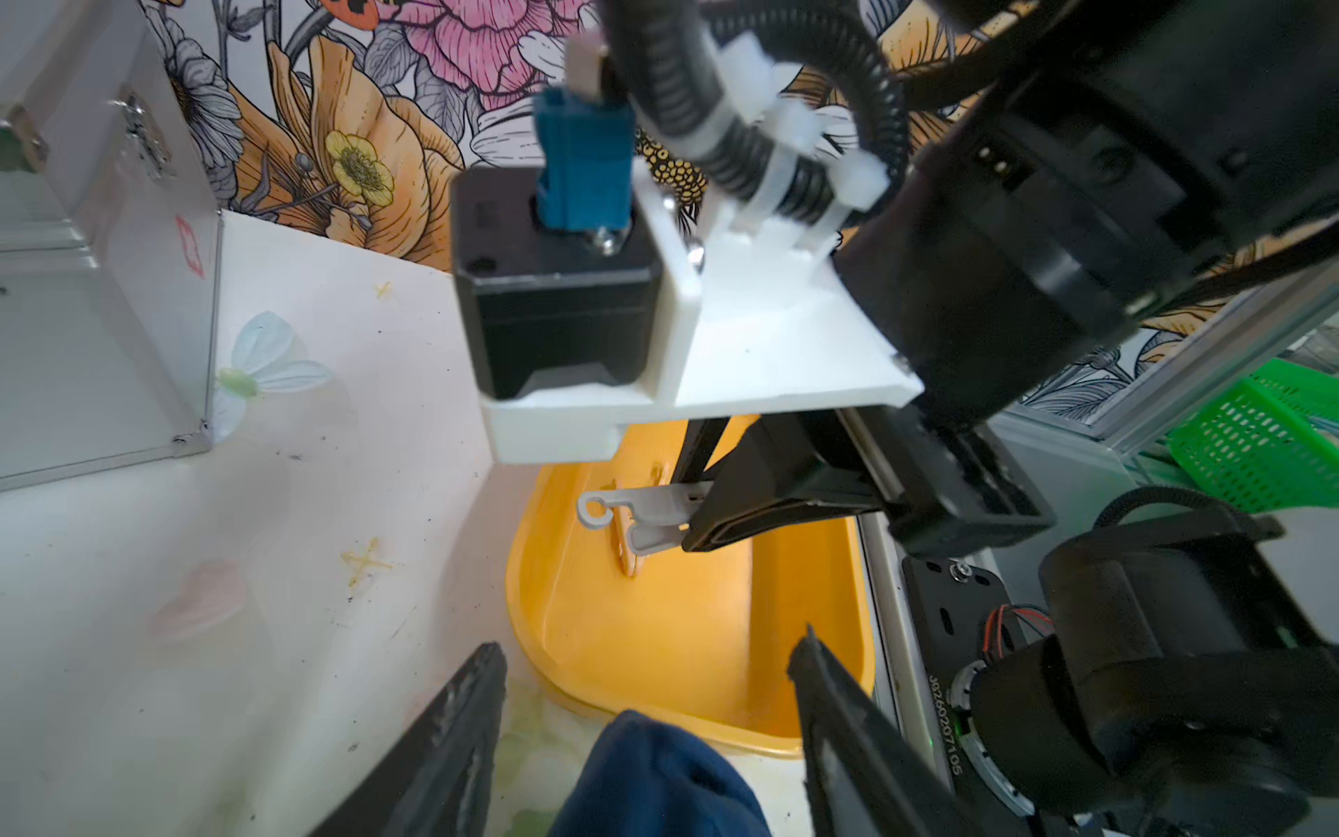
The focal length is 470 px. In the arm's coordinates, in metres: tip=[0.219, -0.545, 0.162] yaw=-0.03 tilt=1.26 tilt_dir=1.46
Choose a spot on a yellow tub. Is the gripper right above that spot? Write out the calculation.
Yellow tub: pixel (671, 643)
Spot straight below the gripper: (623, 720)
Offset right in the image ≈ 0.045 m
Offset up in the image ≈ 0.062 m
Image right, in the arm's axes = (cos(yaw), sin(yaw)) = (cos(-0.03), sin(-0.03)) = (1.000, -0.030)
Image up, in the arm's axes = (-sin(yaw), cos(yaw)) = (0.030, 1.000)
Move = offset right * image right + offset up * image up = 0.045 * (1.000, -0.030) + 0.062 * (0.030, 1.000) = (0.047, 0.061) m
Target = tip + move = (0.219, -0.545) + (0.047, 0.061) = (0.266, -0.484) m
Length of the move = sqrt(0.047^2 + 0.061^2) = 0.077 m
Lined up (within 0.02 m)? 0.077 >= 0.02, so no
